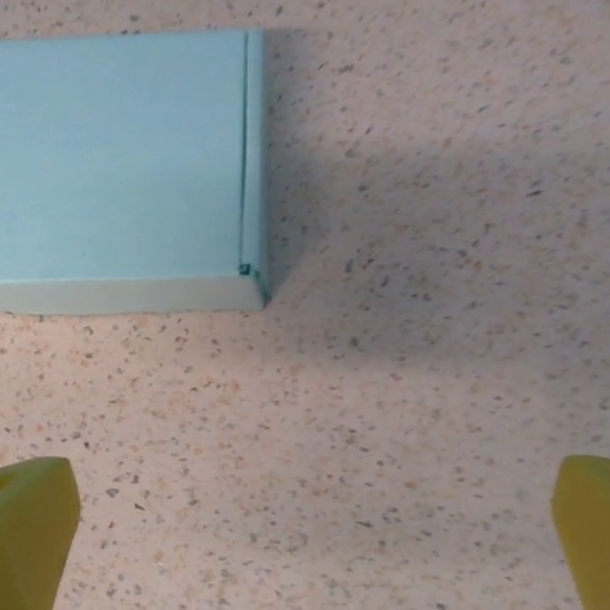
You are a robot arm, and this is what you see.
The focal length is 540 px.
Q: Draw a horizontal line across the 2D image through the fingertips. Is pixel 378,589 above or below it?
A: Below
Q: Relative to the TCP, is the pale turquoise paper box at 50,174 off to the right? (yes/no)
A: No
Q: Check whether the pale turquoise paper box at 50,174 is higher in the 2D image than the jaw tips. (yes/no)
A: Yes
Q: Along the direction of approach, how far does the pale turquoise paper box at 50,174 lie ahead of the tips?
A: 0.127 meters
